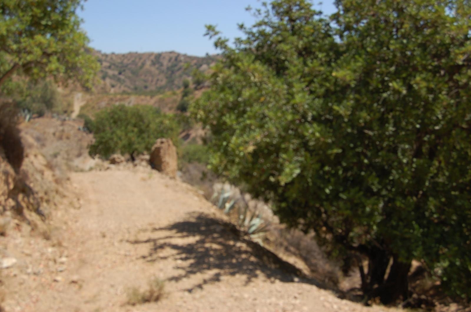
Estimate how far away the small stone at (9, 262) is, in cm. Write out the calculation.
Opposite edges: (0, 262), (16, 262)
True size ≈ 22.7 cm
Size in the image = 16 - 0 = 16 px
Focal length ≈ 380 px
Distance = focal length * true size / size in the image = 380 * 22.7 / 16 = 539.1 cm
